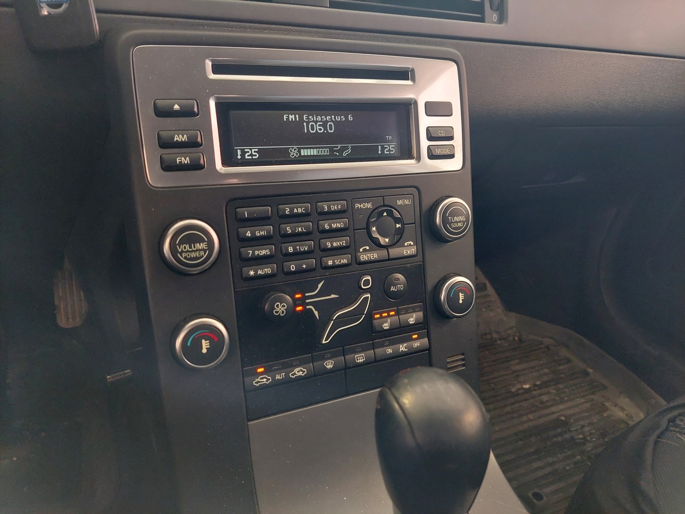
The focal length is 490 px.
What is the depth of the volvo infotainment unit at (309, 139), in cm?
31.3
